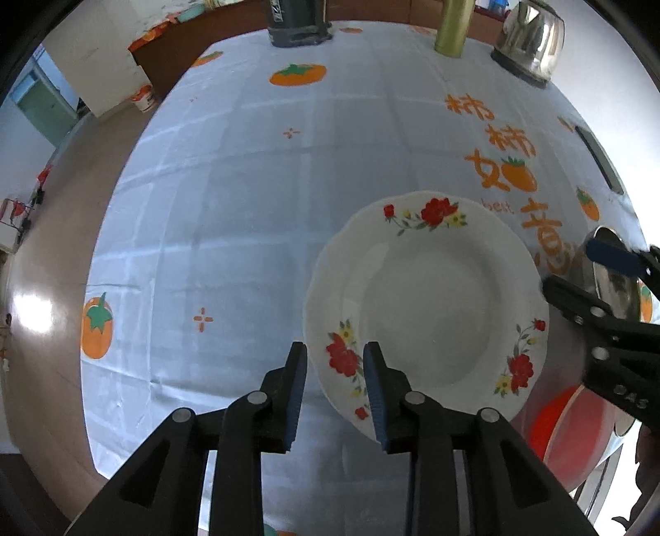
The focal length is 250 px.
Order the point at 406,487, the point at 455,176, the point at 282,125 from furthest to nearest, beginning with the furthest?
the point at 282,125 > the point at 455,176 > the point at 406,487

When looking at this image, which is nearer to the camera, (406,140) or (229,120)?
(406,140)

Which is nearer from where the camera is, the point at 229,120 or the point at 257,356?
the point at 257,356

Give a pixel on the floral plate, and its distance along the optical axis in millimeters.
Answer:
(429, 305), 179 millimeters

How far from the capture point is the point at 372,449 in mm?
164

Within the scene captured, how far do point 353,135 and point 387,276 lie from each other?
0.560 ft

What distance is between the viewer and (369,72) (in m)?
0.285

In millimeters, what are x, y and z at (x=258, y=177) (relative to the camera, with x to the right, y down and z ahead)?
(-75, -109, 235)

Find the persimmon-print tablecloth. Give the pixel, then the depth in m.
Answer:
(248,198), 0.228 m

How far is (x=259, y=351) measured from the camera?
0.190 m

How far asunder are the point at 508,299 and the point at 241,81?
0.474 meters

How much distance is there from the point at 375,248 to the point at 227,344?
14.0cm

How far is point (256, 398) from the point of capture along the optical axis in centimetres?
7.5

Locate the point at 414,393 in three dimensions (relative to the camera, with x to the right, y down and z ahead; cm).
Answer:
(2.8, 3.7, 7.8)

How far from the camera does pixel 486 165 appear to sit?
22.6 cm

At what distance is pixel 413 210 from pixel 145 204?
304 millimetres

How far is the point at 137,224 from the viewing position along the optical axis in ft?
0.770

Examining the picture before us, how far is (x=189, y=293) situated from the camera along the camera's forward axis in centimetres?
20.6

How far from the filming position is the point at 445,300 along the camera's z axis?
7.08 inches
